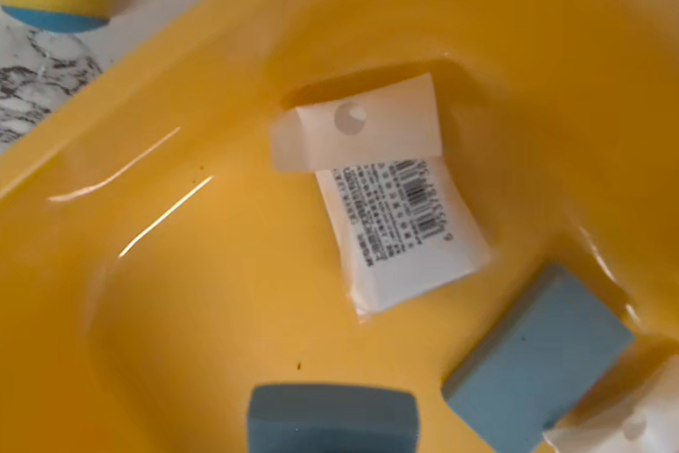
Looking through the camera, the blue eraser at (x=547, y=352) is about 14.8 centimeters away.
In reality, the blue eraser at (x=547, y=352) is 2.7 centimeters wide.
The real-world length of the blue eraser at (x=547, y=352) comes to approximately 4.4 centimeters.
